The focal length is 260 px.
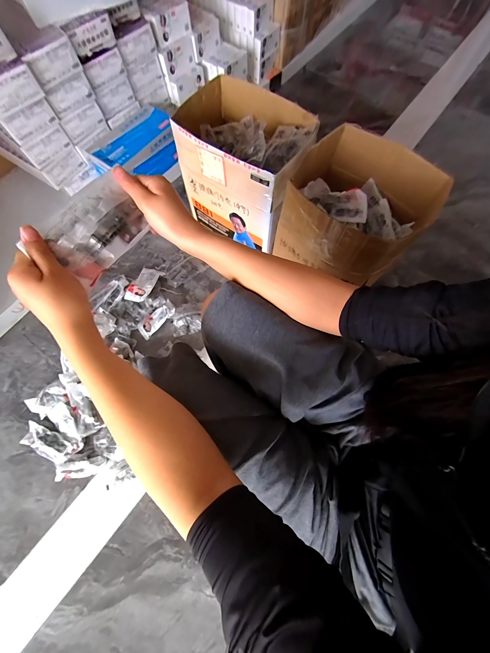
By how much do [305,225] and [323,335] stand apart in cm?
31.5

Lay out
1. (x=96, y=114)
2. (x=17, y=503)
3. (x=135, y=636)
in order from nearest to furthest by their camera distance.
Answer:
(x=135, y=636)
(x=17, y=503)
(x=96, y=114)

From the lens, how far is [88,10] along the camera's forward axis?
2.225ft

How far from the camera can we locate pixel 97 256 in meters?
0.295

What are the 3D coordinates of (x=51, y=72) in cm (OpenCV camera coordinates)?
(-50.5, -66.3, 67.0)

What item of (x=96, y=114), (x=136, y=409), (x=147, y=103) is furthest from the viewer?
(x=147, y=103)

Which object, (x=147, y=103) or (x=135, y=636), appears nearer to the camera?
(x=135, y=636)

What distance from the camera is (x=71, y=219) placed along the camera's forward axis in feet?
0.931

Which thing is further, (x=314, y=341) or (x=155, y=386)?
(x=314, y=341)

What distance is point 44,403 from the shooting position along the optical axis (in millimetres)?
706

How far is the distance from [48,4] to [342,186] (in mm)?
874

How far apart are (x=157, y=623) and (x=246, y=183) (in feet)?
3.306

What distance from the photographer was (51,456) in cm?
66.6

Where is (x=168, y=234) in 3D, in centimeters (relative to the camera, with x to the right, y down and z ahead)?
(-9.4, -11.4, 31.8)

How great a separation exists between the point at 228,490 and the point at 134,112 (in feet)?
3.816

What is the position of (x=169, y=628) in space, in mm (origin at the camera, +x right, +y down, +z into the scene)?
(-166, 663, 563)

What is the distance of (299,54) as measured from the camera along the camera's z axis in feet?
4.663

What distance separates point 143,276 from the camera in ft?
2.659

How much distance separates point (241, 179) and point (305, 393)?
0.504 metres

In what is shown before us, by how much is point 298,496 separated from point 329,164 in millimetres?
757

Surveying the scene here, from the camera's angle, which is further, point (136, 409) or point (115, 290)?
point (115, 290)

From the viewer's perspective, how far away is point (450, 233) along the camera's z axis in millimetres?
915

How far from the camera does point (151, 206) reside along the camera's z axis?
0.993ft
